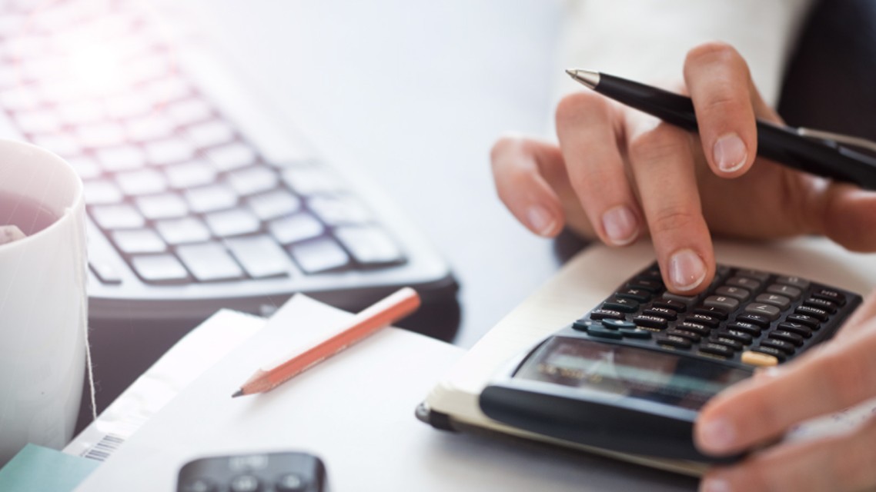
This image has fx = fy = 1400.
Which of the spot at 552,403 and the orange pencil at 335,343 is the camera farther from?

the orange pencil at 335,343

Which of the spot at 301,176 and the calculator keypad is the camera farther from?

the spot at 301,176

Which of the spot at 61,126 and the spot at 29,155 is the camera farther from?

the spot at 61,126

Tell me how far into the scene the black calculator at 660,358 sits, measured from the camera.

408 millimeters

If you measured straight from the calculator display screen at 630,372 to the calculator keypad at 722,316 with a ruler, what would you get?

54 millimeters

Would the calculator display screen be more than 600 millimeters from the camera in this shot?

no

